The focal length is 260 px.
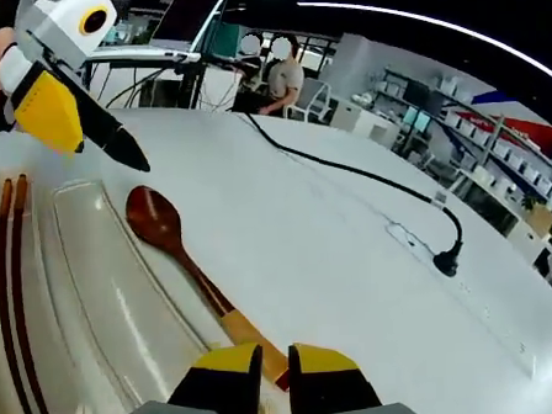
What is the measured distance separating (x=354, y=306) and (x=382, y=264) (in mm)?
78

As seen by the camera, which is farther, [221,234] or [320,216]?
[320,216]

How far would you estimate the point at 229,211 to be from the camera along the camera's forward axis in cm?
23.8

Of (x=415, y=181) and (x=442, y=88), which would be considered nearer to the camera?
(x=415, y=181)

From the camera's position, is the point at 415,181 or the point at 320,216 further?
the point at 415,181

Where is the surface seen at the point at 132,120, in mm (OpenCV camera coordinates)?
(-242, -152, 376)

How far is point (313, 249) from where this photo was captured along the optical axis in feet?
0.745

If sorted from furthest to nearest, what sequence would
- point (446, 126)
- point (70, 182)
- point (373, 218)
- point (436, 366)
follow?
point (446, 126)
point (373, 218)
point (70, 182)
point (436, 366)

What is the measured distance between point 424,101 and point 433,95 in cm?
18.6

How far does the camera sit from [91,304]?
113mm

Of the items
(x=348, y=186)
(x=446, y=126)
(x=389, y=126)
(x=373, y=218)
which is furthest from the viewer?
(x=446, y=126)

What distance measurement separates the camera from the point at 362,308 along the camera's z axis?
0.594 feet

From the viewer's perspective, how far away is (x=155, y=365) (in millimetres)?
101

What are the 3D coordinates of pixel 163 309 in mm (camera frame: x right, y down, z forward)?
(-65, 58, 130)

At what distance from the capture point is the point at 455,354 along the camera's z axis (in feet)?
0.518

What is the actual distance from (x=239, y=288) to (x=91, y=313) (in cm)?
9.7

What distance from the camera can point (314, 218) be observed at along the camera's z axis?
10.81 inches

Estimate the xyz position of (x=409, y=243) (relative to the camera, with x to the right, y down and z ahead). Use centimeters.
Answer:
(17.1, 4.4, 29.8)

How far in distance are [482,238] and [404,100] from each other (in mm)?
3563

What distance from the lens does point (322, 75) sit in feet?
16.928

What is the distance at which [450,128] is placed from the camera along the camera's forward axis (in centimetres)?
394.4

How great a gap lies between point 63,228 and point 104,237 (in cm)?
3.8

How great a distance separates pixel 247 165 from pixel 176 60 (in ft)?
0.867
